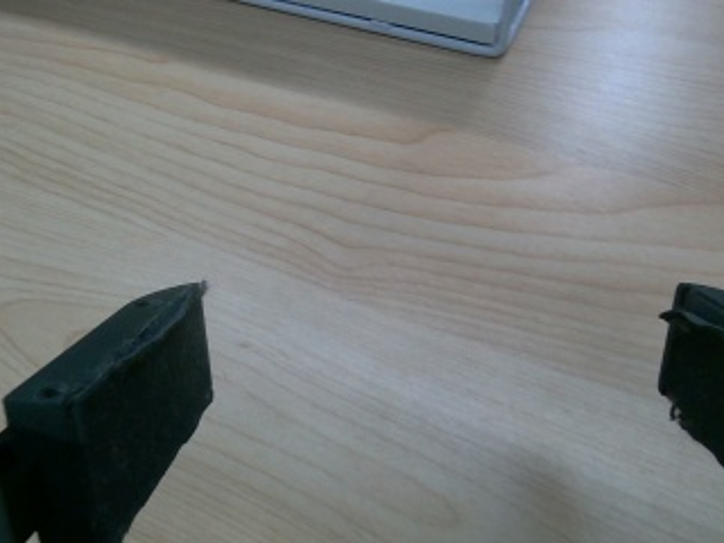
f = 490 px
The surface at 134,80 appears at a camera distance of 0.23 meters.
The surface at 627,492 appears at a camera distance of 0.12 meters.
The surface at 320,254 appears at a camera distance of 0.17 meters.
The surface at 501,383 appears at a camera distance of 0.14 meters.
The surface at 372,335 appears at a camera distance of 0.15 meters.
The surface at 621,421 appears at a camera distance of 0.13 meters.
